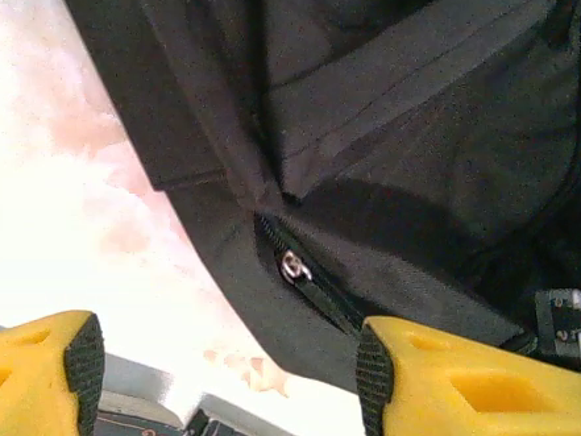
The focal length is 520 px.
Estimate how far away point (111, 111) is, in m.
0.26
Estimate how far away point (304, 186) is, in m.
0.19
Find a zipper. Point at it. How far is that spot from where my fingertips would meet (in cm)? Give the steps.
Where the fingertips would meet: pixel (230, 339), depth ≈ 9.4 cm
Zipper: pixel (301, 272), depth ≈ 19.9 cm
Forward = object depth - fingertip depth = 19.9 - 9.4 = 10.5 cm
Right of the fingertips ≈ 2.8 cm
Down from the fingertips ≈ 1.2 cm
Total distance = √(forward² + right² + down²) = √(10.5² + 2.8² + 1.2²) = 10.9 cm
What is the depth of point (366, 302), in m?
0.22
